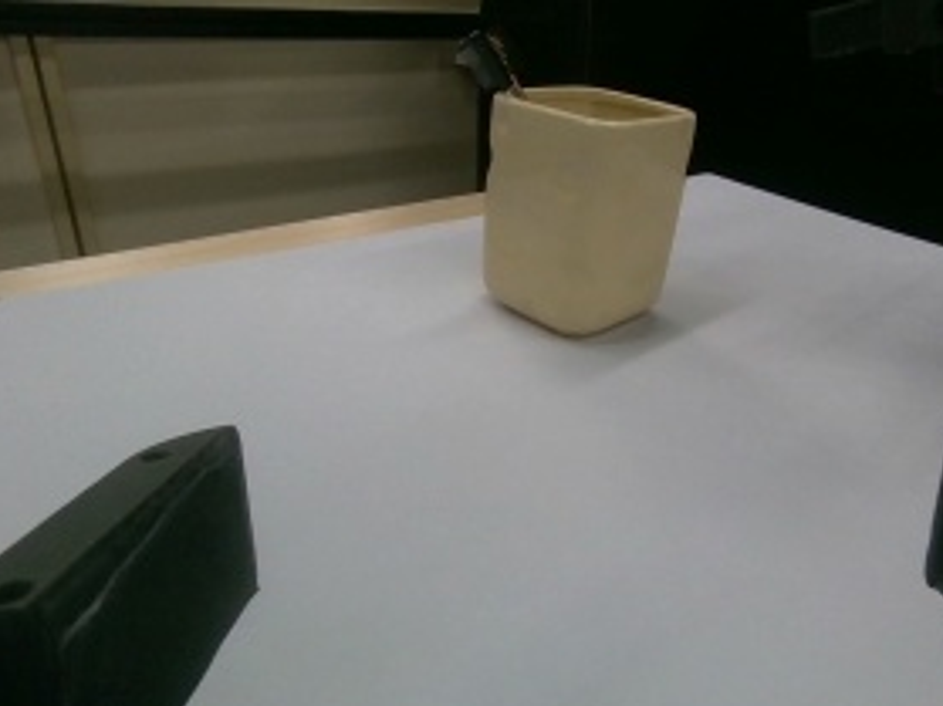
* **required jaw opening for the cup (inches):** 3.8
* **the cup depth from viewpoint (inches):** 13.4
